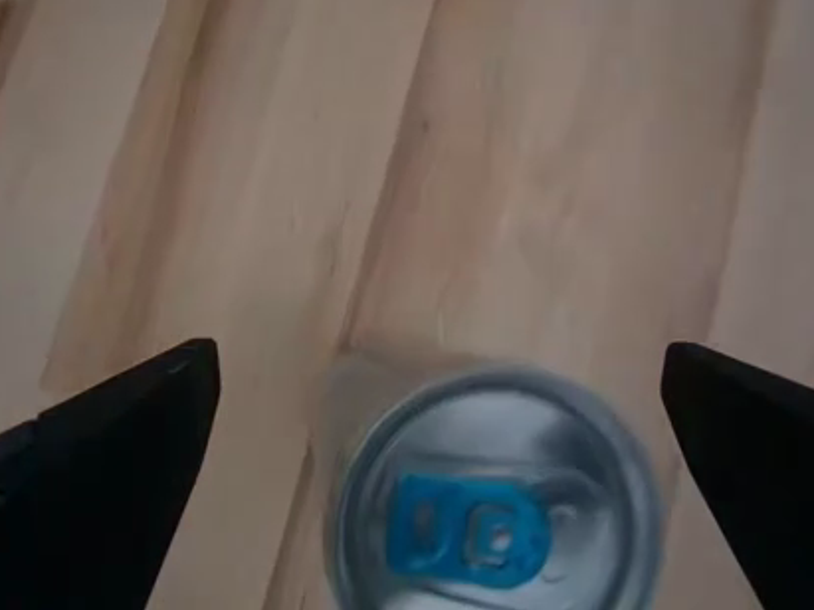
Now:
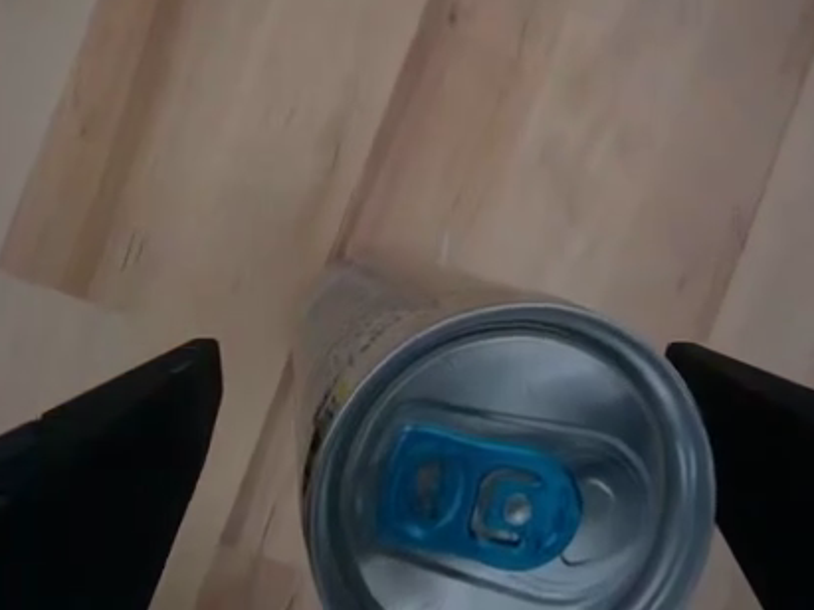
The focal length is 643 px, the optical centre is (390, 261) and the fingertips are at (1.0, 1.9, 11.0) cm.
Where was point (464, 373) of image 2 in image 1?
[445, 428]
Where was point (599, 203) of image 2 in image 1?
[575, 276]
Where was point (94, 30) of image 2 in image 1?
[117, 168]
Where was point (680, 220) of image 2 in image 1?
[652, 284]
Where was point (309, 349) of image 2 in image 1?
[325, 430]
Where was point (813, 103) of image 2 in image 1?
[757, 168]
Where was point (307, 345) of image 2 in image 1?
[323, 426]
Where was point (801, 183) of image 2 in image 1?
[758, 239]
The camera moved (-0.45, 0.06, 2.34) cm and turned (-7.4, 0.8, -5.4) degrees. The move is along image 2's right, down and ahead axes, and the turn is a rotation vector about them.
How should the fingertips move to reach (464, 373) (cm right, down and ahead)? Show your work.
Match in image 1: (445, 428)
Lens distortion: small
With the camera's turn undone = (445, 428) rotated by (7.4, -0.8, 5.4) degrees = (423, 346)
Shift in x = 423 - 464 = -41 px
Pixels from centre = 423 - 390 = 33 px
Depth = (focal length × move right - pixels from centre × move ahead) / shift = (643 × (-0.45) - 33 × 2.34) / (-41) = (-289.35 - 77.22) / (-41) = -366.57 / (-41) = 8.9 cm
Right of the camera = (x - centre x) × depth / focal length = (464 - 390) × 8.9 / 643 = 1.0 cm
Down from the camera = (y - centre y) × depth / focal length = (373 - 261) × 8.9 / 643 = 1.6 cm
Offset = (right, down, depth) - fingertips = (1.0, 1.6, 8.9) - (1.0, 1.9, 11.0) = (0.0, -0.3, -2.1) cm
Between the fingers? maybe
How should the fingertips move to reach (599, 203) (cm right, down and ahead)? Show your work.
Match in image 1: (575, 276)
Lens distortion: small
With the camera's turn undone = (575, 276) rotated by (7.4, -0.8, 5.4) degrees = (568, 210)
Shift in x = 568 - 599 = -31 px
Pixels from centre = 568 - 390 = 178 px
Depth = (focal length × move right - pixels from centre × move ahead) / shift = (643 × (-0.45) - 178 × 2.34) / (-31) = (-289.35 - 416.52) / (-31) = -705.87 / (-31) = 22.8 cm
Right of the camera = (x - centre x) × depth / focal length = (599 - 390) × 22.8 / 643 = 7.4 cm
Down from the camera = (y - centre y) × depth / focal length = (203 - 261) × 22.8 / 643 = -2.1 cm
Offset = (right, down, depth) - fingertips = (7.4, -2.1, 22.8) - (1.0, 1.9, 11.0) = (6.4, -4.0, 11.8) cm
Between the fingers? no
